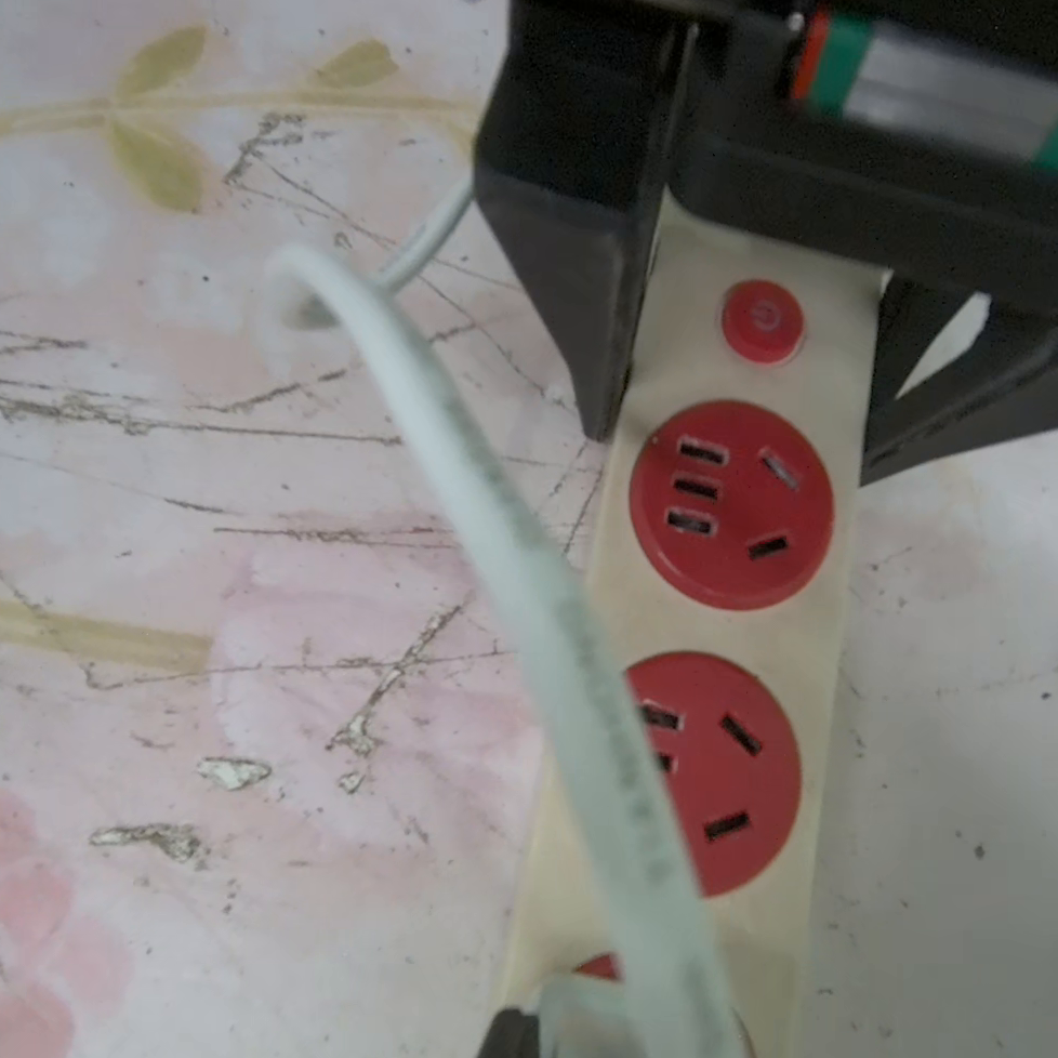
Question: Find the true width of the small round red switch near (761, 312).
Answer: 0.015 m

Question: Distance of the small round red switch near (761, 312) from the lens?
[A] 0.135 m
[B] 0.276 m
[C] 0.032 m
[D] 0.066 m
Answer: [A]

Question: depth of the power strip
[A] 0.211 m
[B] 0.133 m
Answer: [B]

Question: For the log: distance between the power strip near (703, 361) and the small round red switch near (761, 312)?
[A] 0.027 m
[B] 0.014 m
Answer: [B]

